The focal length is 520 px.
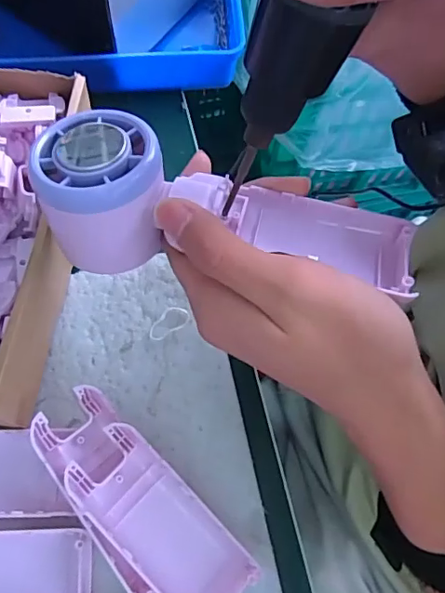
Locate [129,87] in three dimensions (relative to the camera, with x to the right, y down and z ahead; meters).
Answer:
(-0.066, -0.149, 0.359)

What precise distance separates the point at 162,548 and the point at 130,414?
0.232 feet

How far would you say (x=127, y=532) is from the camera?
0.262 metres

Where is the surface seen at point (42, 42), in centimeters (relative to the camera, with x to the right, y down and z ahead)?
(-13.4, -18.9, 36.6)

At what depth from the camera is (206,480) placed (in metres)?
0.295

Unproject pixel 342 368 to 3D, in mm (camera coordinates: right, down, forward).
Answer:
(44, 26, 204)

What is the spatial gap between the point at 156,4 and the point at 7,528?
0.331 metres

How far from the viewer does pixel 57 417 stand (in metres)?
0.295

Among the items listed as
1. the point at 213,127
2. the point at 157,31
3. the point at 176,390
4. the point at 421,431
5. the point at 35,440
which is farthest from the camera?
the point at 213,127

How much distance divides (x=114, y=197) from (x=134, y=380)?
0.450 feet

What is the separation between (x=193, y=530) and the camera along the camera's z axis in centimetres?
27.1

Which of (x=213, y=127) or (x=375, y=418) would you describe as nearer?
(x=375, y=418)

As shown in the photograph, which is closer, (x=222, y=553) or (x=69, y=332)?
(x=222, y=553)

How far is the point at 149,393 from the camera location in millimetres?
306

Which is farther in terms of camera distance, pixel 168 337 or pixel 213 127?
pixel 213 127

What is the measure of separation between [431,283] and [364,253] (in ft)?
0.423

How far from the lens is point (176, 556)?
269mm

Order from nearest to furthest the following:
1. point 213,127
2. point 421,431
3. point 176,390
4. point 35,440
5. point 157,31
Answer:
point 421,431, point 35,440, point 176,390, point 157,31, point 213,127

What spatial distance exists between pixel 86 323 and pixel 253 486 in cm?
13.3

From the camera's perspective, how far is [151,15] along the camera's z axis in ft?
1.123

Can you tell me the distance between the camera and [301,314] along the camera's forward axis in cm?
19.3

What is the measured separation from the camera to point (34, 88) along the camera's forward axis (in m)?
0.296

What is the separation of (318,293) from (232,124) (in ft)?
0.924
